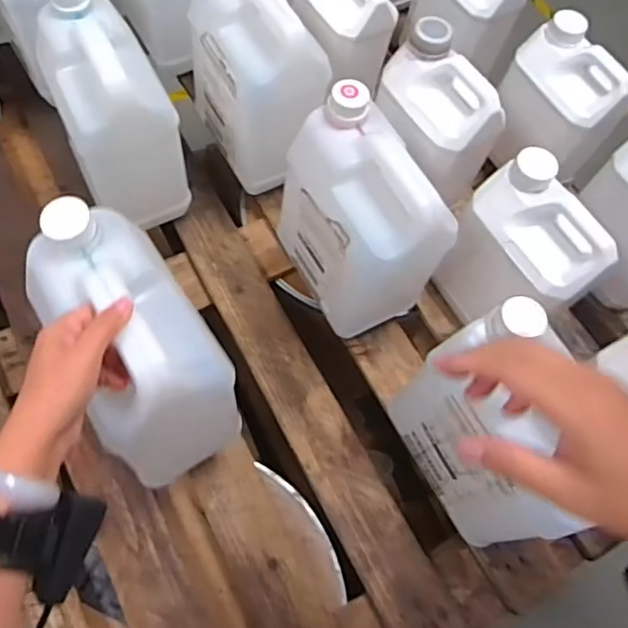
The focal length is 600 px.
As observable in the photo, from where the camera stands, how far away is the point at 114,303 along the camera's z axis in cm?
43.3

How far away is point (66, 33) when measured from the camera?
0.642m

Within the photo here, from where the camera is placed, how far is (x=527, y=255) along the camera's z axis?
67.7 cm

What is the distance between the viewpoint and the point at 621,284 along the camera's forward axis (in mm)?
868

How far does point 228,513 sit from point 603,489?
0.517 metres

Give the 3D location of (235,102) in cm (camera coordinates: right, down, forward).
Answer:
(-10.0, -27.1, 74.9)

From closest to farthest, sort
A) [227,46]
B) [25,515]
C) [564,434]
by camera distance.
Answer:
[564,434]
[25,515]
[227,46]

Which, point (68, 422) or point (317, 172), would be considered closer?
point (68, 422)

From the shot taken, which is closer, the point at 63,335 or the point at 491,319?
the point at 63,335

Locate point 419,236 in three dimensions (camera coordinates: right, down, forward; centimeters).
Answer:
(10.2, -7.6, 59.0)

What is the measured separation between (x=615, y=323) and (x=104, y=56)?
32.85 inches

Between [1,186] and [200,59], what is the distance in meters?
0.382

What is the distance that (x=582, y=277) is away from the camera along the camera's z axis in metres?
0.653

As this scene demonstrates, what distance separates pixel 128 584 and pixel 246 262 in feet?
1.412

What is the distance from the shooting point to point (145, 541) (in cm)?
71.6

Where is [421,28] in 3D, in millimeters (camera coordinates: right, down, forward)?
(131, -348, 721)

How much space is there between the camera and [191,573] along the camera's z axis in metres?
0.736

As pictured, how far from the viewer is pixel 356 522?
74.6 cm

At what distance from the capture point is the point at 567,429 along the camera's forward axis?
298 millimetres

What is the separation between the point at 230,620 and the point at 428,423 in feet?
1.076

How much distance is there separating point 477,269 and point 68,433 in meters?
0.537

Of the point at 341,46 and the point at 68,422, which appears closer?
the point at 68,422

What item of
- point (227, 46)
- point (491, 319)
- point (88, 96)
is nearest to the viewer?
point (491, 319)
